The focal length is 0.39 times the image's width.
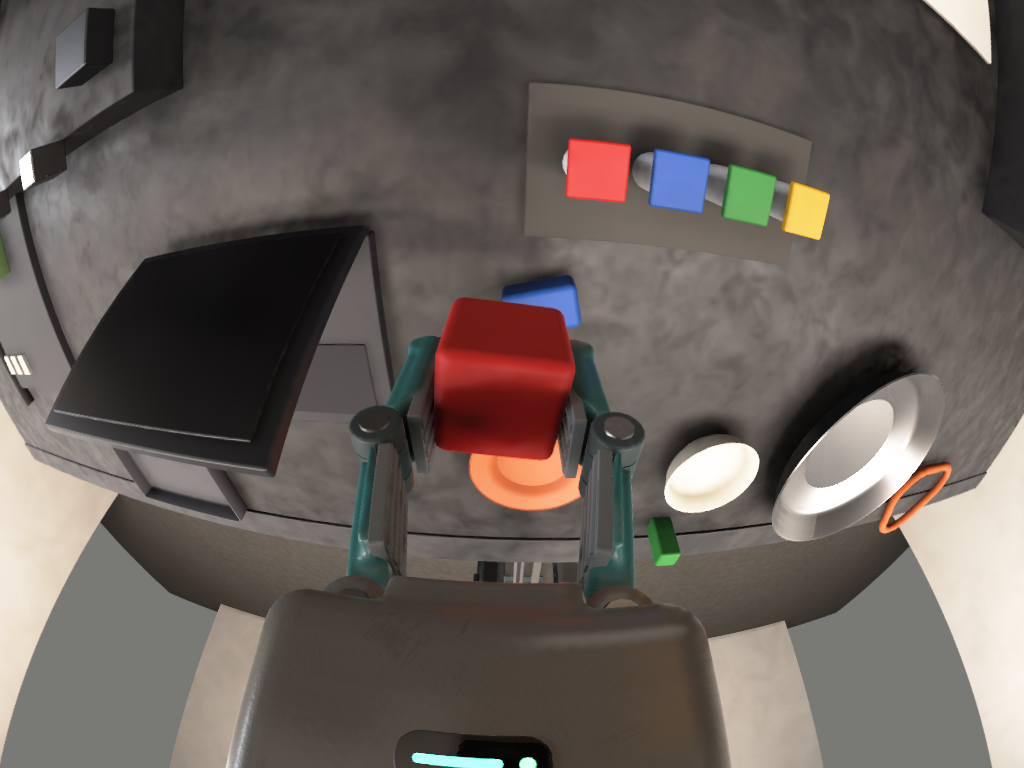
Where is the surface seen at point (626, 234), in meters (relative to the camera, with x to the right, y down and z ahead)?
(0.082, -0.107, 0.264)

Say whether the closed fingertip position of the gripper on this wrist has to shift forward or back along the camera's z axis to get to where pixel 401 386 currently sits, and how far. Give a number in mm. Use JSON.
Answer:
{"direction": "back", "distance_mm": 20}

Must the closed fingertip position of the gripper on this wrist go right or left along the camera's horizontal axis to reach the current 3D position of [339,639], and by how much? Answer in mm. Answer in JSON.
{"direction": "left", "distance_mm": 20}

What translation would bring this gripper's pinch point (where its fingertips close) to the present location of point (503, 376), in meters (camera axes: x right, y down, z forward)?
(0.002, -0.004, -0.032)

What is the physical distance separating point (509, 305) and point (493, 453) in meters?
0.047

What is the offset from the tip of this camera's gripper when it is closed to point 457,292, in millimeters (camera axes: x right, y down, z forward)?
(-38, -72, 166)

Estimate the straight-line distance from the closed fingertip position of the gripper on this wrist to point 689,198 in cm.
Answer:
16.2

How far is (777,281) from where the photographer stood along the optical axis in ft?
0.935

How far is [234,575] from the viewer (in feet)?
8.576

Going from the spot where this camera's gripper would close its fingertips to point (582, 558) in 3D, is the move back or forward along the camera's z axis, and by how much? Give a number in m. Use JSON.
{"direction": "back", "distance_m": 0.049}

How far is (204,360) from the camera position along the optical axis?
17.7cm

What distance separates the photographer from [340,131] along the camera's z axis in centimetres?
22.6

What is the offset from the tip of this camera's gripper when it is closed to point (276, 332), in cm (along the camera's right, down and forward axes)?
(-12.2, -2.9, 5.2)

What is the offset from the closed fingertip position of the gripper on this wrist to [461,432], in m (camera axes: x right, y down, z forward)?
(-0.011, 0.013, -0.020)

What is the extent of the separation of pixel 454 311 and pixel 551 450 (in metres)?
0.052

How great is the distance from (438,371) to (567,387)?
1.37 inches

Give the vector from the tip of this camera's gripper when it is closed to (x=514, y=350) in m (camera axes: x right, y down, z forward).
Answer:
(0.005, -0.010, -0.031)

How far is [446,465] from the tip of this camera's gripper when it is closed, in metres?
0.297

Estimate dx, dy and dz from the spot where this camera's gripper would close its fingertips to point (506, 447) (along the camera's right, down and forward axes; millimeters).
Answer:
(2, 17, -16)

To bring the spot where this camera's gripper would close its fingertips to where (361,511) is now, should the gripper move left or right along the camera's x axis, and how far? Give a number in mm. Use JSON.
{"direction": "left", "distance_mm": 28}
